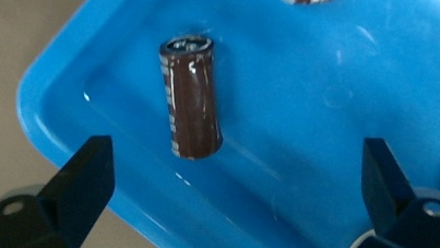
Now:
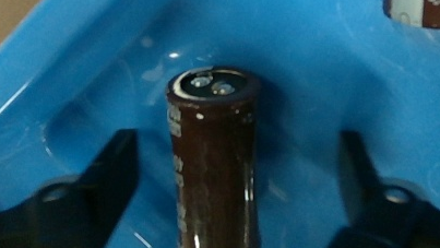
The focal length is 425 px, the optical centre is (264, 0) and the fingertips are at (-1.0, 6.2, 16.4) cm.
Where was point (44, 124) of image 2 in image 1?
[83, 81]
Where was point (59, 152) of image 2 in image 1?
[94, 97]
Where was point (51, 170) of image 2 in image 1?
[90, 110]
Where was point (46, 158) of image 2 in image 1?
[86, 103]
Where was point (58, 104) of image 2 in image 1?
[92, 67]
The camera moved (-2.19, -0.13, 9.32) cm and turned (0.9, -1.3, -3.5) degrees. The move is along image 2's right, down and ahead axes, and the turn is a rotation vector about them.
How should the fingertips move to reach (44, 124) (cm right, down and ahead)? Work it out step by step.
Match in image 1: (83, 81)
Lens distortion: small
With the camera's turn undone = (83, 81) rotated by (-0.9, 1.3, 3.5) degrees = (89, 76)
Disparity in y = 76 - 124 = -48 px
Pixels from centre = 76 - 0 = 76 px
Depth = (focal length * move down - pixels from centre * move ahead) / disparity = (425 * (-0.13) - 76 * 9.32) / (-48) = (-55.25 - 708.32) / (-48) = -763.57 / (-48) = 15.9 cm
Right of the camera = (x - centre x) * depth / focal length = (44 - 264) * 15.9 / 425 = -8.2 cm
Down from the camera = (y - centre y) * depth / focal length = (124 - 0) * 15.9 / 425 = 4.6 cm
From the fingertips = (right, down, depth) - fingertips = (-8.2, 4.6, 15.9) - (-1.0, 6.2, 16.4) = (-7.2, -1.6, -0.5) cm
Would the fingertips close on that exact spot? no
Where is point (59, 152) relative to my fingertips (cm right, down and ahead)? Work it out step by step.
Match in image 1: (94, 97)
Lens distortion: small
With the camera's turn undone = (94, 97) rotated by (-0.9, 1.3, 3.5) degrees = (99, 93)
Disparity in y = 93 - 152 = -59 px
Pixels from centre = 93 - 0 = 93 px
Depth = (focal length * move down - pixels from centre * move ahead) / disparity = (425 * (-0.13) - 93 * 9.32) / (-59) = (-55.25 - 866.76) / (-59) = -922.01 / (-59) = 15.6 cm
Right of the camera = (x - centre x) * depth / focal length = (59 - 264) * 15.6 / 425 = -7.5 cm
Down from the camera = (y - centre y) * depth / focal length = (152 - 0) * 15.6 / 425 = 5.6 cm
From the fingertips = (right, down, depth) - fingertips = (-7.5, 5.6, 15.6) - (-1.0, 6.2, 16.4) = (-6.5, -0.6, -0.8) cm
Would the fingertips close on that exact spot? no
